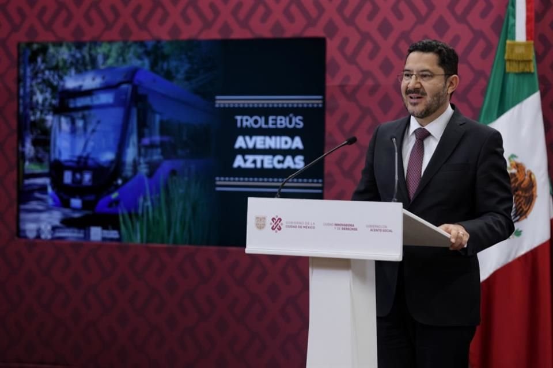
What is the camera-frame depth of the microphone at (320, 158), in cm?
457.0
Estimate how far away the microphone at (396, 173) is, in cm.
445.3
